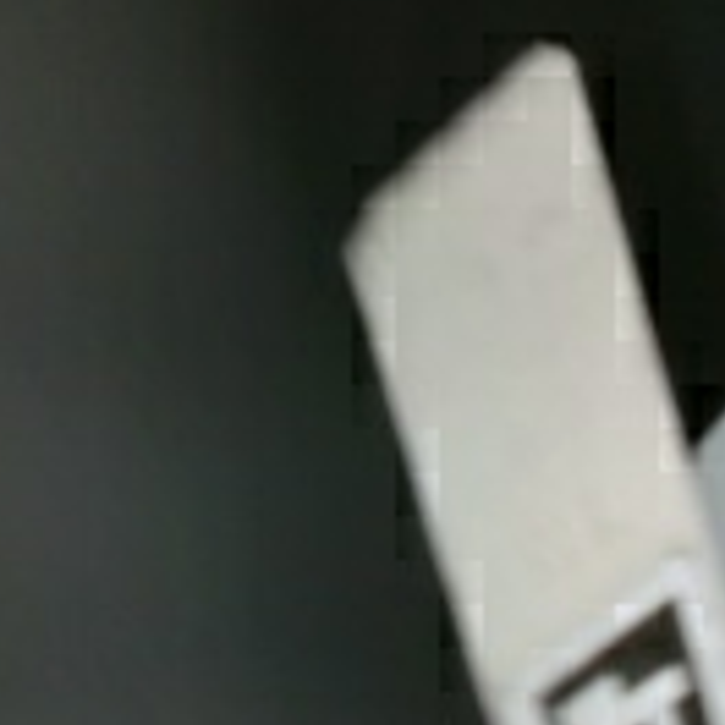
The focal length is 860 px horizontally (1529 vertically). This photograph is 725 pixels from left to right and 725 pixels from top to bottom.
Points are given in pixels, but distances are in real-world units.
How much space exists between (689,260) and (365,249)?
0.181 feet

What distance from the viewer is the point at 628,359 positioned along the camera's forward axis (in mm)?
109

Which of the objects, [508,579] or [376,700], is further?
[376,700]

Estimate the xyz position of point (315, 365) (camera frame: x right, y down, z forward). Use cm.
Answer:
(-0.8, 0.0, 14.5)

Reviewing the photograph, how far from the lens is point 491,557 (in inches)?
4.46

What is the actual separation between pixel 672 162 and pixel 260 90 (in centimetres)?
6.4

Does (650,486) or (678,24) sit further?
(678,24)

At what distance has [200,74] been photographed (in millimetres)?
141

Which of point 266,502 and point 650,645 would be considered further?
point 266,502

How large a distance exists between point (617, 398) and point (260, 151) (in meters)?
0.062

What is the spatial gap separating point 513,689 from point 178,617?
6.5cm

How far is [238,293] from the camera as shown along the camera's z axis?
0.145 metres

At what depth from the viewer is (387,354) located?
11.2 centimetres

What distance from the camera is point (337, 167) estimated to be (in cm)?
14.0

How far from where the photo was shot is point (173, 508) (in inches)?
5.93

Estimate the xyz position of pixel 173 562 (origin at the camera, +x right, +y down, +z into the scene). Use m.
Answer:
(-0.034, 0.020, 0.152)

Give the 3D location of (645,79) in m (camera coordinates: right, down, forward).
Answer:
(0.042, -0.024, 0.134)

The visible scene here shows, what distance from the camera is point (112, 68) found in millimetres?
142

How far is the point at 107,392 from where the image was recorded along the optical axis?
0.490ft

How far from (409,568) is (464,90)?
4.5 cm
